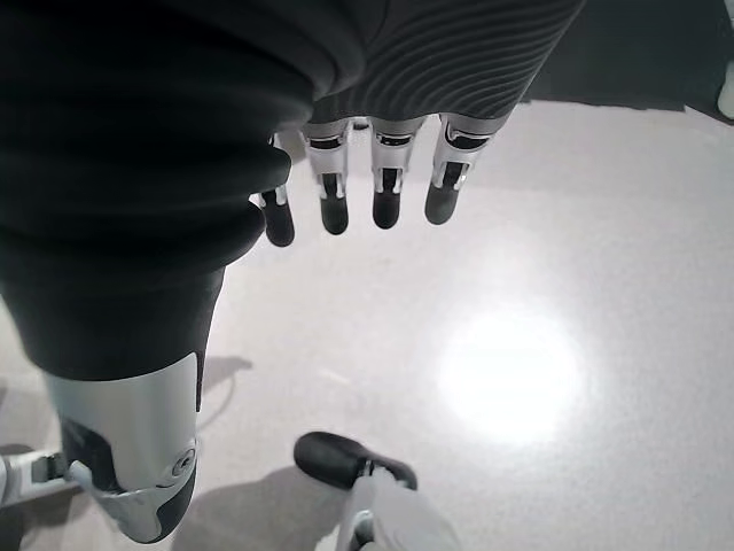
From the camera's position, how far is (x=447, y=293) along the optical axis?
57.3 centimetres

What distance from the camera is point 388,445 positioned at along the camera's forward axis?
0.530 meters

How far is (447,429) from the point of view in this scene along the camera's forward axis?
0.527 m

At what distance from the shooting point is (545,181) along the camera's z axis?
59.9cm

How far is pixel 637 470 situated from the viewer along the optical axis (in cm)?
49.0

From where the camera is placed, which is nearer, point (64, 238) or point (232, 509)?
point (64, 238)

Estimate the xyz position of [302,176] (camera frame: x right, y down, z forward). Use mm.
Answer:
(-111, -185, 648)

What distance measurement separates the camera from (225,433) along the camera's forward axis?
55.4cm

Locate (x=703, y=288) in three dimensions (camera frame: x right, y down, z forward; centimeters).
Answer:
(51.5, 1.6, 53.8)

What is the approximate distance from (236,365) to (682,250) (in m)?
0.726

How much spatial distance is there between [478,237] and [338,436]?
386 mm

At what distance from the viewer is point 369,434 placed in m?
0.536

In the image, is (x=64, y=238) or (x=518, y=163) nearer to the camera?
(x=64, y=238)

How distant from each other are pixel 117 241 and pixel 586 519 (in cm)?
64.6

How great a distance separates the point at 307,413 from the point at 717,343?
2.014ft

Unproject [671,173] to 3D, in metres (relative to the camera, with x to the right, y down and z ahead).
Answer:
(0.505, -0.170, 0.583)

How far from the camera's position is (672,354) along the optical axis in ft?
1.706

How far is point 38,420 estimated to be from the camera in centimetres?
54.8

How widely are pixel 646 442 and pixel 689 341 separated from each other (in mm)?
162

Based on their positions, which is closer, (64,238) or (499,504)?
(64,238)

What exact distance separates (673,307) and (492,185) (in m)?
0.325
